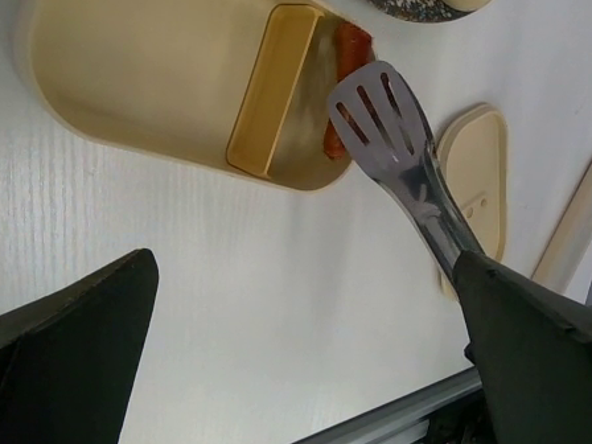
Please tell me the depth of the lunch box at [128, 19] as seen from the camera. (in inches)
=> Approx. 9.7 inches.
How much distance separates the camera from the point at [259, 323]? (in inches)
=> Approx. 14.4 inches.
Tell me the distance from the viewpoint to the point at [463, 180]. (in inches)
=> Approx. 17.6 inches.
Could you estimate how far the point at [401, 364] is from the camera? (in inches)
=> Approx. 19.3 inches.
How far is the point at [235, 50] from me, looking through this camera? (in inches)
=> Approx. 11.2 inches.
